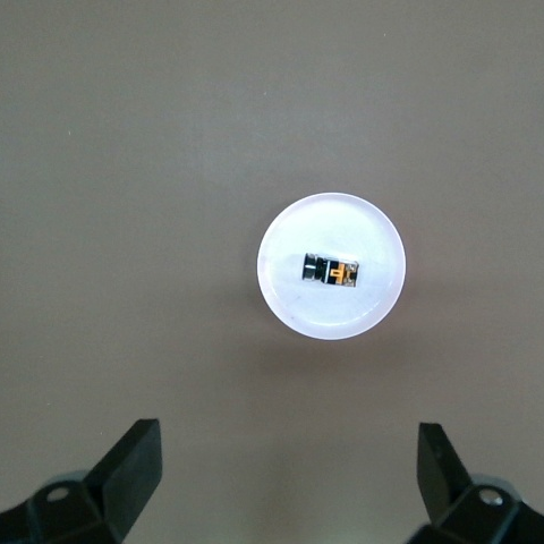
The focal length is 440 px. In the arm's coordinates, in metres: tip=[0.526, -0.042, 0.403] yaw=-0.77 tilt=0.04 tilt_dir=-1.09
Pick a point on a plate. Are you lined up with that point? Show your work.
Plate: at (285, 306)
Where the gripper would land: (299, 280)
Offset right in the picture ~ -0.020 m
Offset up in the picture ~ -0.033 m
Picture right, in the arm's axes = (cos(yaw), sin(yaw)) = (cos(-0.77), sin(-0.77)) = (0.718, -0.696)
Picture up, in the arm's axes = (-sin(yaw), cos(yaw)) = (0.696, 0.718)
Move = offset right * picture right + offset up * picture up = -0.020 * (0.718, -0.696) + (-0.033) * (0.696, 0.718) = (-0.037, -0.010) m
Target = tip + move = (0.526, -0.042) + (-0.037, -0.010) = (0.489, -0.052) m
Distance to move = sqrt((-0.037)**2 + (-0.010)**2) = 0.038 m
Lined up (within 0.02 m)? 0.038 >= 0.02, so no
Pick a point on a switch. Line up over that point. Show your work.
Switch: at (331, 271)
Where the gripper would land: (299, 280)
Offset right in the picture ~ 0.038 m
Offset up in the picture ~ 0.016 m
Picture right, in the arm's axes = (cos(yaw), sin(yaw)) = (cos(-0.77), sin(-0.77)) = (0.718, -0.696)
Picture up, in the arm's axes = (-sin(yaw), cos(yaw)) = (0.696, 0.718)
Move = offset right * picture right + offset up * picture up = 0.038 * (0.718, -0.696) + 0.016 * (0.696, 0.718) = (0.038, -0.015) m
Target = tip + move = (0.526, -0.042) + (0.038, -0.015) = (0.564, -0.057) m
Distance to move = sqrt(0.038**2 + (-0.015)**2) = 0.041 m
Already lined up (within 0.02 m)? 0.041 >= 0.02, so no
